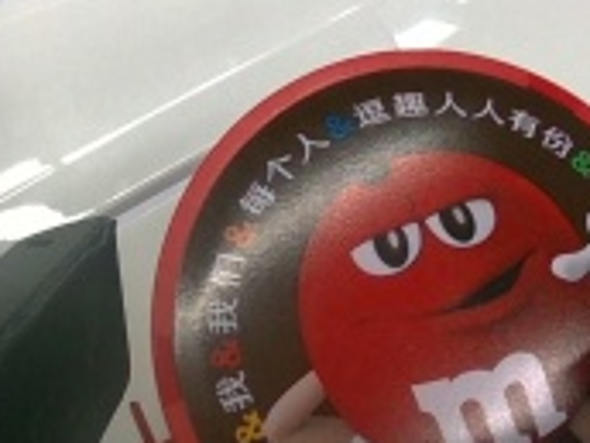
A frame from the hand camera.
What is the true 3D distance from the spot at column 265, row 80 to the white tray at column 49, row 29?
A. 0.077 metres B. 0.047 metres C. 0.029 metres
B
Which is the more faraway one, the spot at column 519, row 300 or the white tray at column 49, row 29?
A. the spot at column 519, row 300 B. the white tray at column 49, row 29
B
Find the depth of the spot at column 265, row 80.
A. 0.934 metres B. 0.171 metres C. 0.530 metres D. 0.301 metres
B
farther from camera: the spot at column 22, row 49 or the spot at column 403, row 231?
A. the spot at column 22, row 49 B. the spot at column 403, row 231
A
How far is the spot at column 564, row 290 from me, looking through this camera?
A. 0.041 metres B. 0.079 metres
B
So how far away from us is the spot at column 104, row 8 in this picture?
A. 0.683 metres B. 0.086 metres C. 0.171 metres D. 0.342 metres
C
